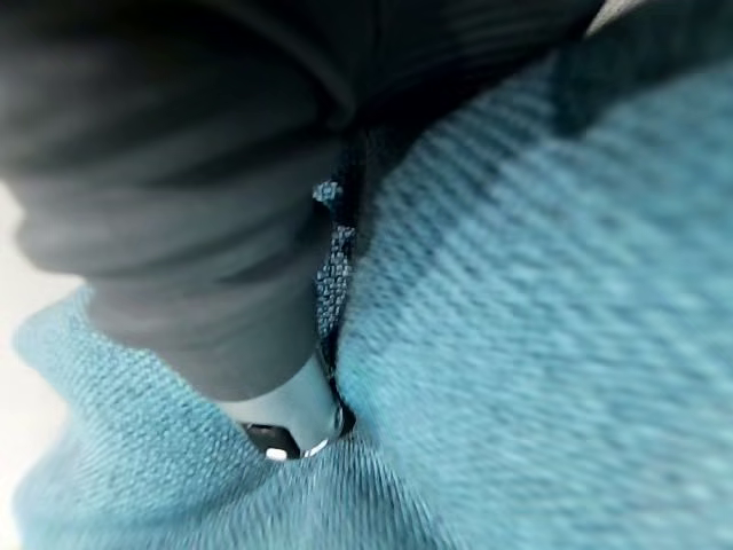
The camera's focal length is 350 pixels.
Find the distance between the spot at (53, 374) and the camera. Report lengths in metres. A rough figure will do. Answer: Approximately 0.09 m
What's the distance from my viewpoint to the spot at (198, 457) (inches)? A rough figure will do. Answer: Approximately 4 in
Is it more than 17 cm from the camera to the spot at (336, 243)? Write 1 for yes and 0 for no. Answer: 0
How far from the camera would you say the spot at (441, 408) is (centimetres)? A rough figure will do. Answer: Approximately 7 cm
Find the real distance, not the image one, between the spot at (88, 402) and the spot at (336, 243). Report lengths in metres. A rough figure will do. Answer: Approximately 0.08 m
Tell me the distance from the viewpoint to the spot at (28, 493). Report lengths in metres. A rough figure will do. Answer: Approximately 0.10 m
